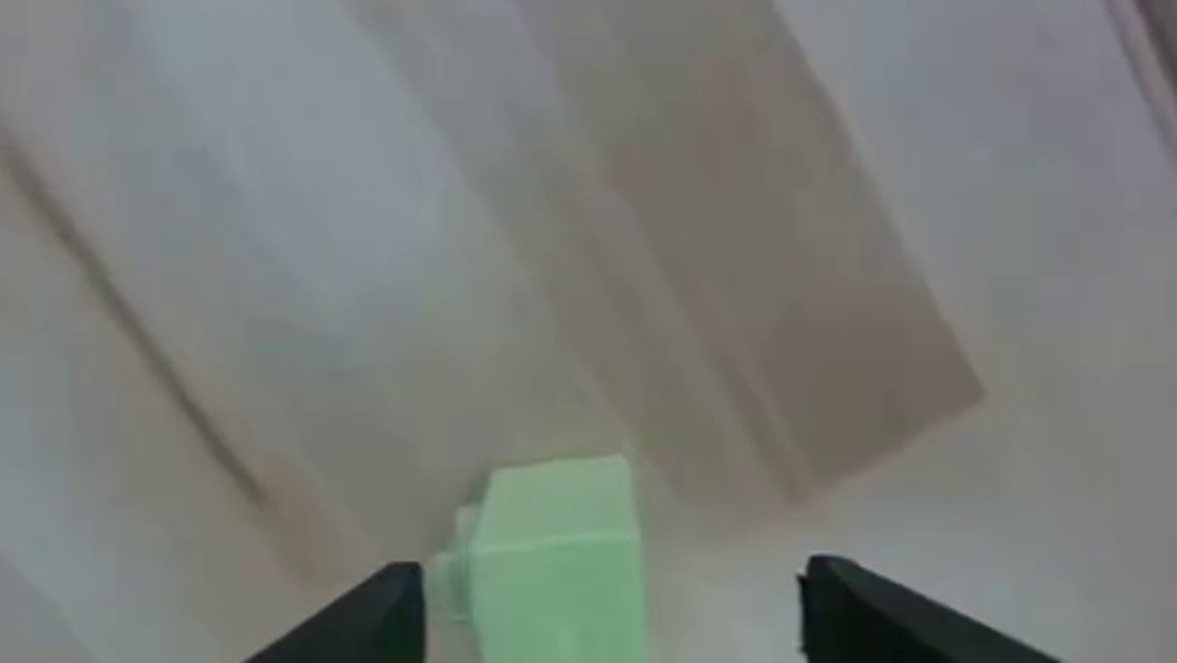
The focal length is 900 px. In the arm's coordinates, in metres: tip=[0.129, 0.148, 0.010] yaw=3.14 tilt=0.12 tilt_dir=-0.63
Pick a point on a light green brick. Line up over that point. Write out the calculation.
Light green brick: at (565, 628)
Where the gripper would land: (637, 611)
Offset right in the picture: about -0.008 m
Offset up in the picture: about -0.001 m
Picture right, in the arm's axes = (cos(yaw), sin(yaw)) = (cos(3.14), sin(3.14)) = (-1.000, 0.002)
Picture up, in the arm's axes = (-sin(yaw), cos(yaw)) = (-0.002, -1.000)
Move = offset right * picture right + offset up * picture up = -0.008 * (-1.000, 0.002) + (-0.001) * (-0.002, -1.000) = (0.008, 0.001) m
Target = tip + move = (0.129, 0.148) + (0.008, 0.001) = (0.137, 0.149) m
Distance to move = sqrt(0.008^2 + 0.001^2) = 0.008 m
Lined up before the move (within 0.02 m)? 0.008 < 0.02, so yes
